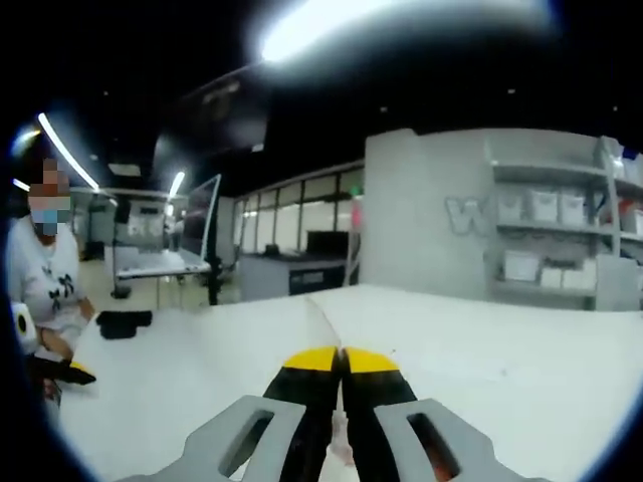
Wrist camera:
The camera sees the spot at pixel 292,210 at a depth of 184.2 inches.
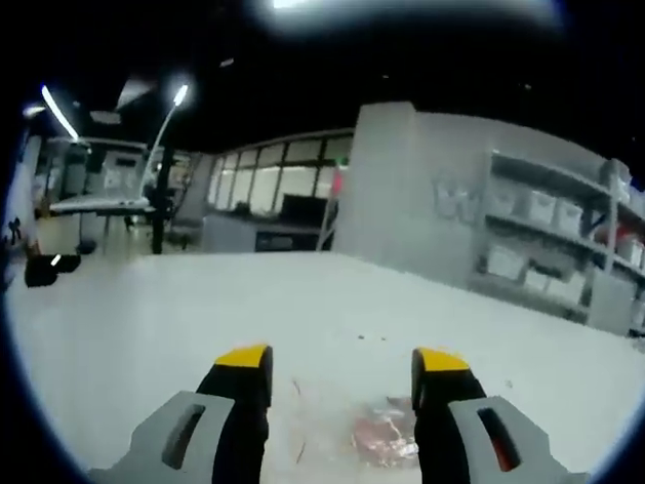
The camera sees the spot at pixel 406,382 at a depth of 7.6 inches.
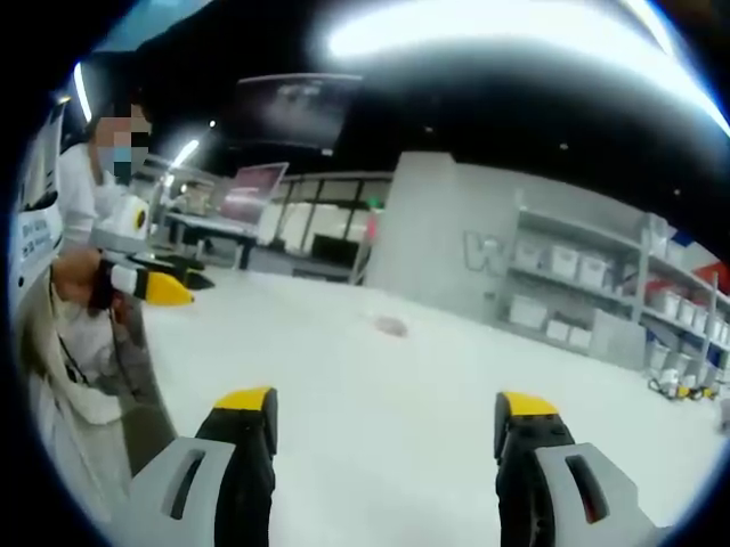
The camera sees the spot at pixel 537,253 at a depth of 82.8 inches.
